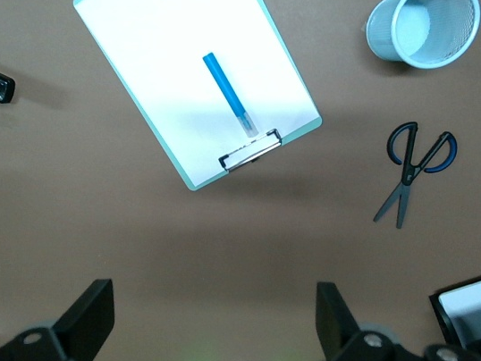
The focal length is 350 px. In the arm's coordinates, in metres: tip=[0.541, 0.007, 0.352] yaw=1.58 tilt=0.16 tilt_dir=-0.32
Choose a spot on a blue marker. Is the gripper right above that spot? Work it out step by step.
Blue marker: pixel (212, 62)
Going straight down, the gripper lands at: (243, 142)
Offset right in the image ≈ -0.040 m
Offset up in the image ≈ 0.110 m
Image right, in the arm's axes = (cos(yaw), sin(yaw)) = (cos(1.58), sin(1.58)) = (-0.009, 1.000)
Image up, in the arm's axes = (-sin(yaw), cos(yaw)) = (-1.000, -0.009)
Move = offset right * image right + offset up * image up = -0.040 * (-0.009, 1.000) + 0.110 * (-1.000, -0.009) = (-0.110, -0.041) m
Target = tip + move = (0.541, 0.007) + (-0.110, -0.041) = (0.431, -0.034) m
Length of the move = sqrt((-0.110)^2 + (-0.041)^2) = 0.117 m
Lined up (within 0.02 m)? 0.117 >= 0.02, so no
